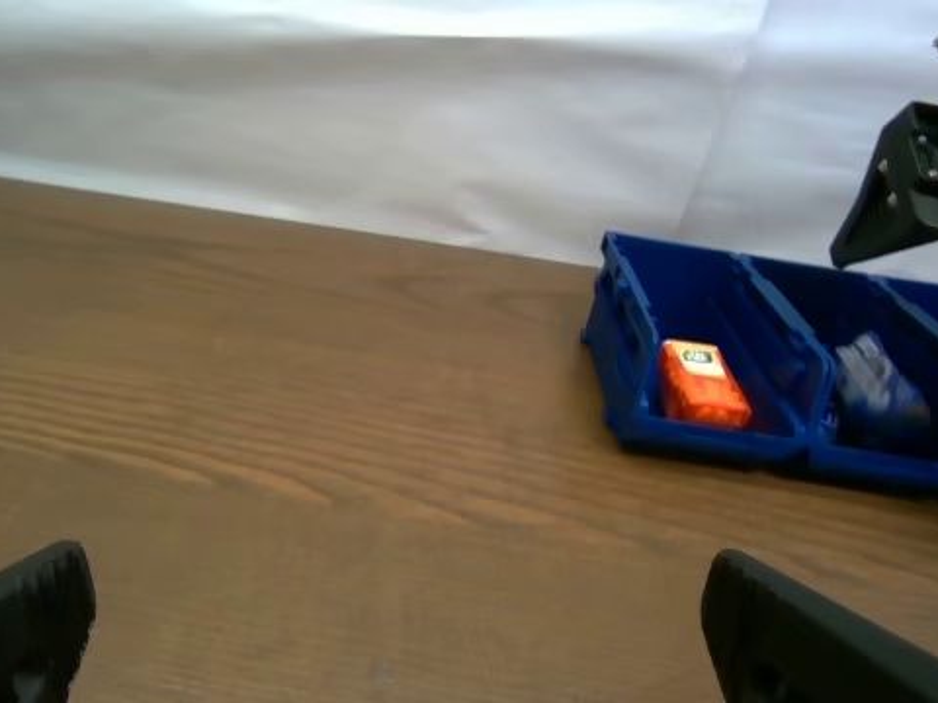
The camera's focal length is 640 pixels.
Query: How far sideways must you move the gripper to be aligned with the orange candy?
Result: 16.9 centimeters to the right
Query: Robot self-check: advance 10 centimeters in gripper direction; still short of the orange candy?
Result: yes
